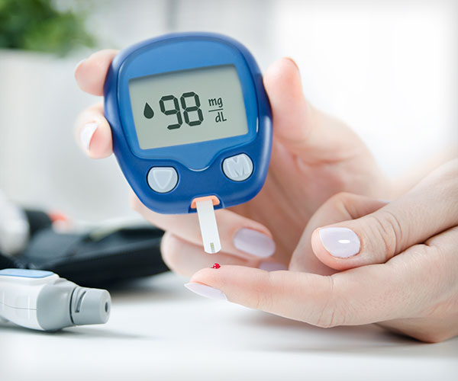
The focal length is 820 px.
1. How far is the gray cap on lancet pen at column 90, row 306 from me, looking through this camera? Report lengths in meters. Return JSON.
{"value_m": 0.318}
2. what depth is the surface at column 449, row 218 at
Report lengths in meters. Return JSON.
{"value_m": 0.323}
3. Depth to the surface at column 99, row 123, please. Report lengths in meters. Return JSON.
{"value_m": 0.334}
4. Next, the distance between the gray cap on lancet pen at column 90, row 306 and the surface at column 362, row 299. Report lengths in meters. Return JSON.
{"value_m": 0.104}
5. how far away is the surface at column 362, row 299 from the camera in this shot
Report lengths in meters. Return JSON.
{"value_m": 0.305}
